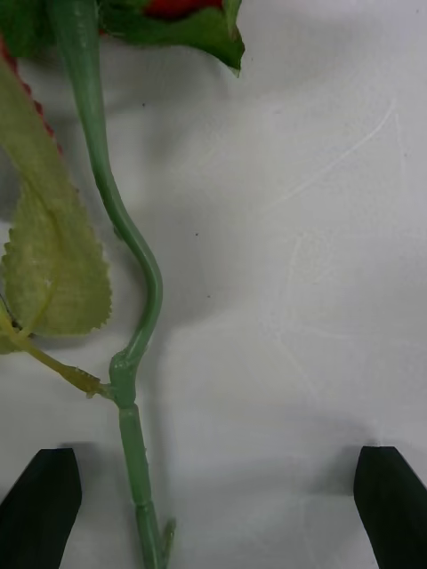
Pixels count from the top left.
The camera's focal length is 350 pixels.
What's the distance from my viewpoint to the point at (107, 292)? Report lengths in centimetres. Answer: 6.8
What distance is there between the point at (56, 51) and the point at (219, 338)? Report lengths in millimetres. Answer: 86
